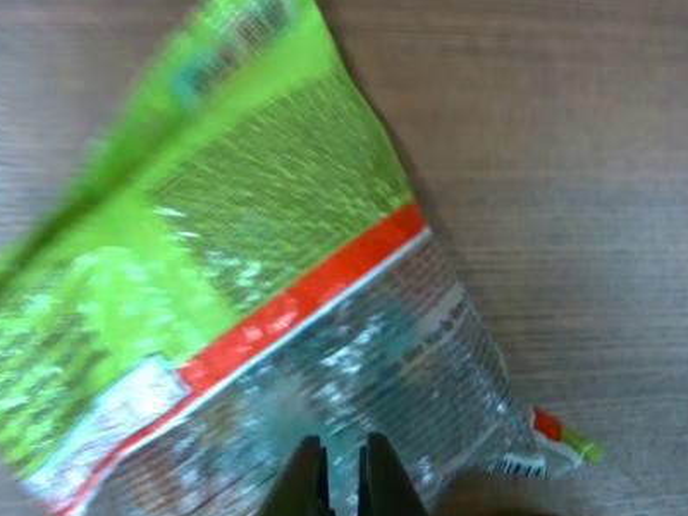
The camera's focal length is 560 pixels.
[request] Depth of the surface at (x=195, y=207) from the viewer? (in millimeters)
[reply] 148 mm.
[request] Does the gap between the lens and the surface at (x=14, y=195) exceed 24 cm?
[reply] No
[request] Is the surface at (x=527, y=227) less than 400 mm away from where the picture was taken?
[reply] Yes
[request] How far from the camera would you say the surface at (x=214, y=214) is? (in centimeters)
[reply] Looks like 14.9 cm.
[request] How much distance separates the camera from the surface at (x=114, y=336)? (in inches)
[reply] It's roughly 5.7 in from the lens.
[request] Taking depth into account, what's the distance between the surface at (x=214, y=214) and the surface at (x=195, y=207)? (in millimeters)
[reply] 5 mm or so.
